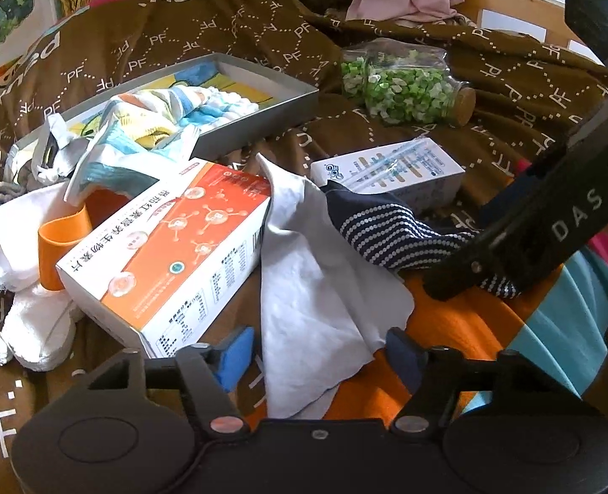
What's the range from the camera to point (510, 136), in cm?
Roughly 27.2 cm
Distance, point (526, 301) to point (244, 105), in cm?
Roughly 31.0 cm
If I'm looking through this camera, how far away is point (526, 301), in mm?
Roughly 157 mm
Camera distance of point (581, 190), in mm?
Roughly 68 mm
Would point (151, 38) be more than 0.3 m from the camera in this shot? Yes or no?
Yes
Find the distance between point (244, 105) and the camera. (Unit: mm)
Roughly 308 mm
